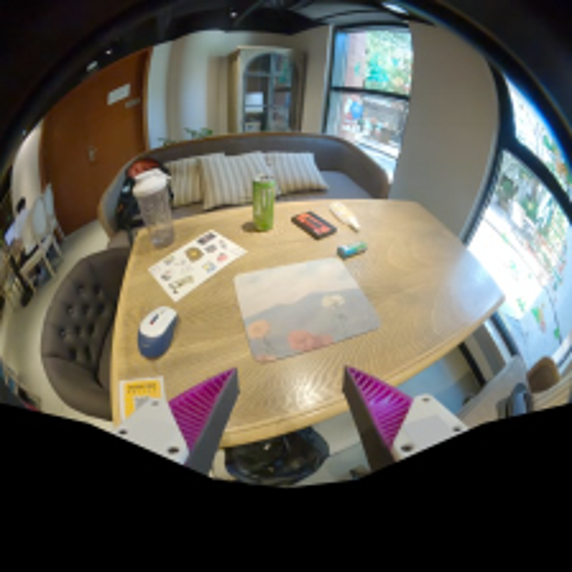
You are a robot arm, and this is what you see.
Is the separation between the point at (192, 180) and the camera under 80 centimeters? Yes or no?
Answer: no
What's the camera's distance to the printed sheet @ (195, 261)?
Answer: approximately 51.3 centimeters
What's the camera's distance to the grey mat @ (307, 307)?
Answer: approximately 43.7 centimeters
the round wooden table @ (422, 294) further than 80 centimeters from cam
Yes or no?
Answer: no
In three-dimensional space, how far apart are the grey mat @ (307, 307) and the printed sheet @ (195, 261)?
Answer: approximately 29.3 centimeters
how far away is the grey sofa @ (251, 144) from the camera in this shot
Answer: approximately 136.3 centimeters
